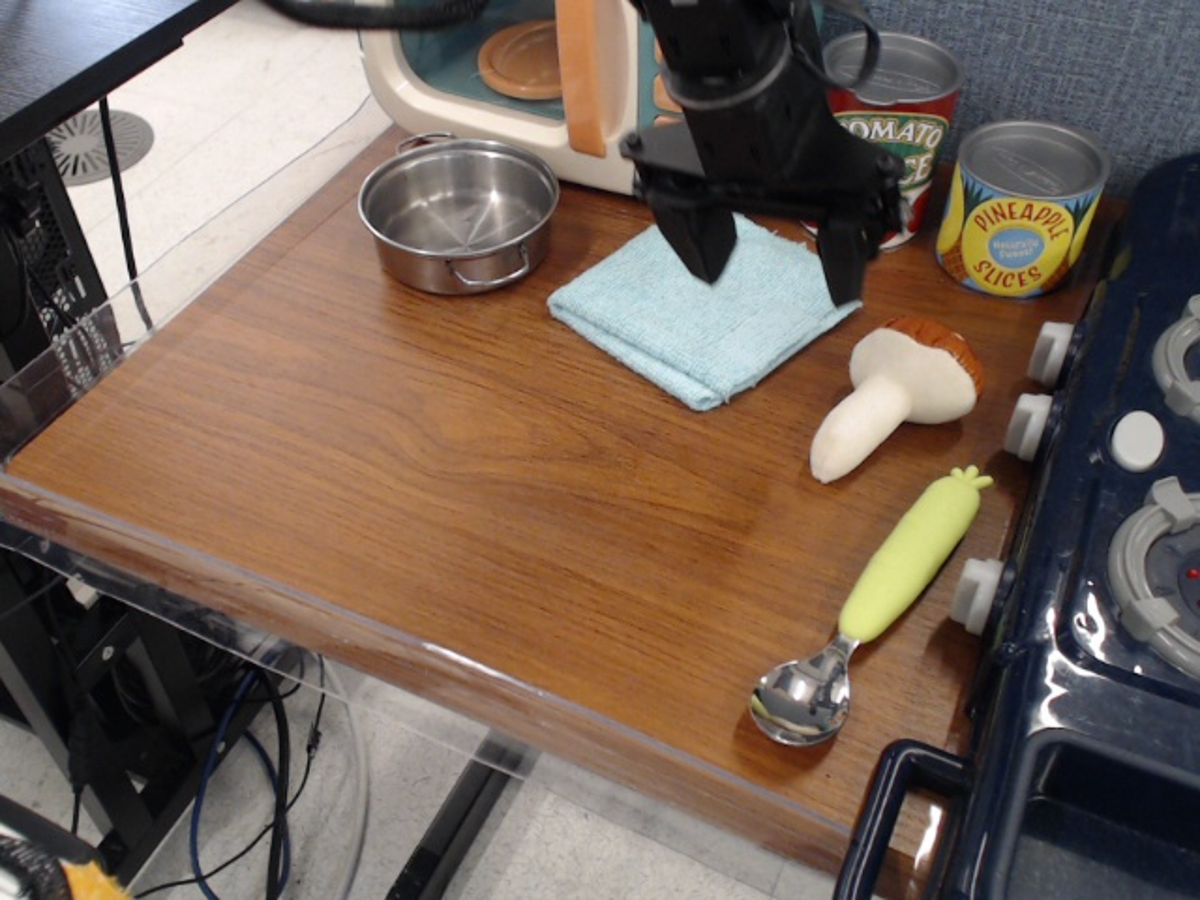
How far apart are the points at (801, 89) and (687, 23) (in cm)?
6.1
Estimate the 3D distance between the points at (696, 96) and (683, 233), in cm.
8.2
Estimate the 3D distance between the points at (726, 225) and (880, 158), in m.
0.087
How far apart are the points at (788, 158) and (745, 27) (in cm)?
6.1
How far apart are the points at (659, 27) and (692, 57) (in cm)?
1.4
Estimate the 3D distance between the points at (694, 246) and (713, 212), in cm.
1.6
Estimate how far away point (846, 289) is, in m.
0.407
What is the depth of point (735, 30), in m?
0.321
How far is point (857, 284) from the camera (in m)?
0.401
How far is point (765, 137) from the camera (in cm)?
35.7
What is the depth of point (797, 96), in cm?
36.8
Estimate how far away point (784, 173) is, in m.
0.375
